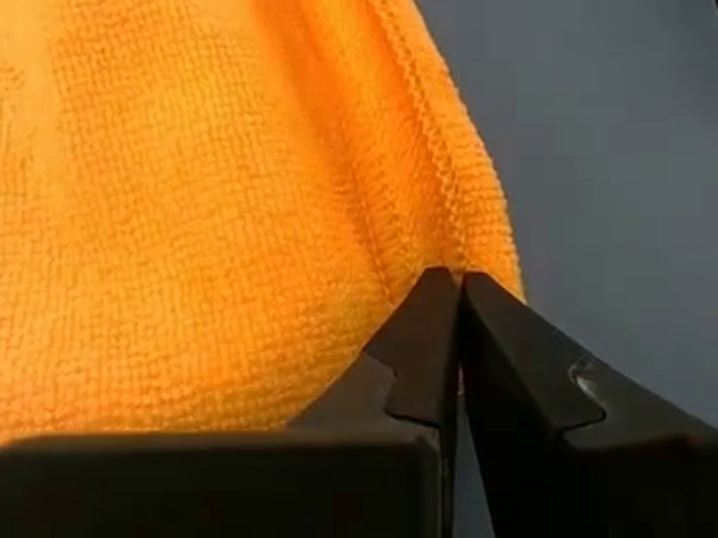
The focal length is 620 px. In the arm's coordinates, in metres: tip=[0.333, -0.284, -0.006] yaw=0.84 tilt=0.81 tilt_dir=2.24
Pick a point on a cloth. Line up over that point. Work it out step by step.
Cloth: pixel (390, 202)
Spot straight below the gripper: (456, 305)
Error right in the picture ≈ -0.013 m
Error up in the picture ≈ 0.018 m
Picture right, in the arm's axes = (cos(yaw), sin(yaw)) = (cos(0.84), sin(0.84)) = (0.667, 0.745)
Picture up, in the arm's axes = (-sin(yaw), cos(yaw)) = (-0.745, 0.667)
Move = error right × picture right + error up × picture up = -0.013 × (0.667, 0.745) + 0.018 × (-0.745, 0.667) = (-0.022, 0.002) m
New position = tip + move = (0.333, -0.284) + (-0.022, 0.002) = (0.311, -0.282) m
Distance to move = √((-0.022)² + 0.002²) = 0.022 m
Lined up before moving (within 0.02 m)? 0.022 ≥ 0.02, so no
